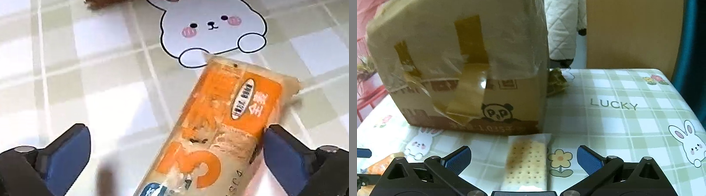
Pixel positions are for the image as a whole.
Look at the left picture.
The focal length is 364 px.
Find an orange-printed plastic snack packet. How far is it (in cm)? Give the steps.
Location: (215, 149)
Edges: (171, 133), (250, 177)
Apparent size = √((250 - 171)² + (177 - 133)²) = 90 px
Physical size ≈ 4.0 cm
Distance from the camera = focal length · physical size / apparent size = 364 · 4.0 / 90 = 16.2 cm
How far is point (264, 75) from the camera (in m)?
0.178
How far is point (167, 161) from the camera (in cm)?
15.2
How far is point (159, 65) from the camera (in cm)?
22.4
